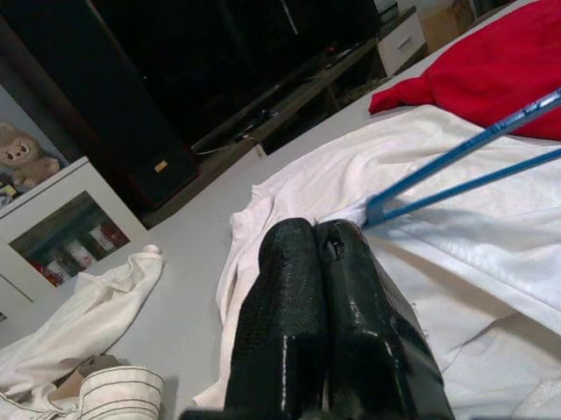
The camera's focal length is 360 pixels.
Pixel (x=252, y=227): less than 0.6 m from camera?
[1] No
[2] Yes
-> 2
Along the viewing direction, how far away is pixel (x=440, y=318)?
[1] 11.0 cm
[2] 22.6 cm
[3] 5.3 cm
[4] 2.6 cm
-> 2
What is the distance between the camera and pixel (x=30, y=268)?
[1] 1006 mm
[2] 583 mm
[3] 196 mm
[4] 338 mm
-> 1
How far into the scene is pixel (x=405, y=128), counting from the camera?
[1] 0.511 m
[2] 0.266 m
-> 1
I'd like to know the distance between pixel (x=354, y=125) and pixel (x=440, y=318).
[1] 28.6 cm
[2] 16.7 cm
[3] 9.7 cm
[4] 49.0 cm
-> 4
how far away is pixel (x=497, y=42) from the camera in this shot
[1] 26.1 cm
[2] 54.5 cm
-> 2
